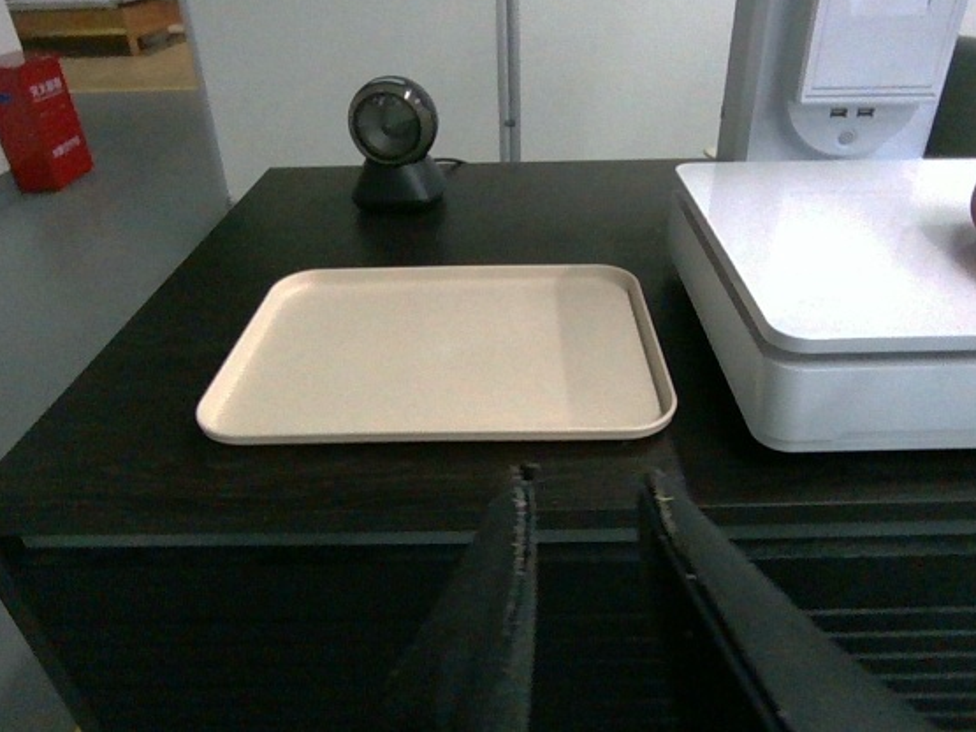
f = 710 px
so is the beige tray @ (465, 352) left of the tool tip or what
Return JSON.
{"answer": true}

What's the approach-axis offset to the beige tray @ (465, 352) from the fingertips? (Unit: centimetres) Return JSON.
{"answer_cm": 35.6}

